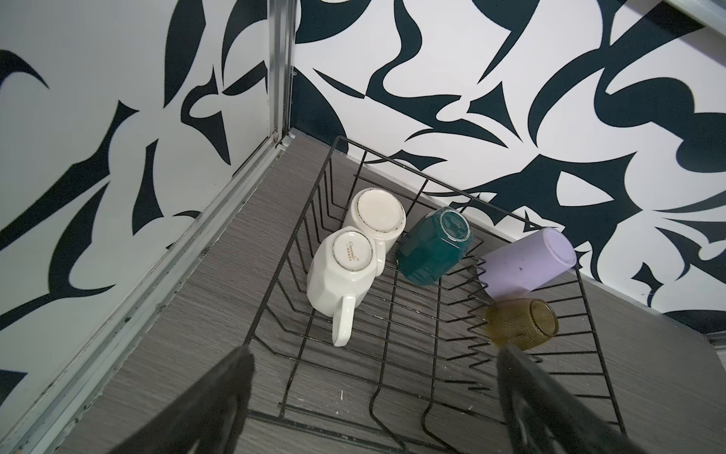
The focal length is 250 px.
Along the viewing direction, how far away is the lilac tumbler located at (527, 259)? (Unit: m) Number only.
0.381
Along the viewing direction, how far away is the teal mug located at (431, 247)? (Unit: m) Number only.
0.343
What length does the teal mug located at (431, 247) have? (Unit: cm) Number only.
12.6
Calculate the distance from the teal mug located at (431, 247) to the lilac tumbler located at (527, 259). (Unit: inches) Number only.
6.3
